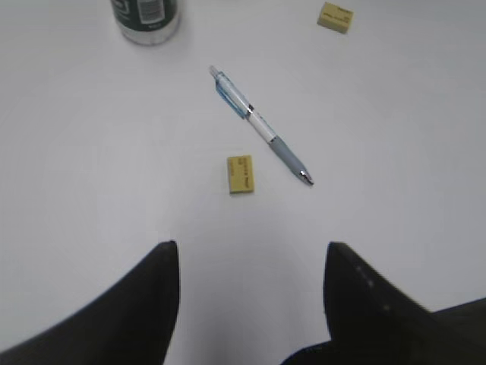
Along the direction of approach, how far does the bottle at x=145, y=17 lie ahead of the tips? (in cm) Round it. Just the number. 25
From the gripper's perspective, how far above or below its aim is the bottle at x=145, y=17? (in cm) Round it. Just the number. Positive means up. 8
Project the fingertip-to-blue-and-white pen at x=260, y=125 vector onto the approach axis: how long is it? (in cm) Round it. Just the number. 23
How far is the blue-and-white pen at x=260, y=125 displaced sideways from the gripper fingers? (in cm) Round it. Just the number. Count right as positive. 1
sideways offset the bottle at x=145, y=17 vs gripper
(in cm) Round it. Just the number. Count right as positive. -9
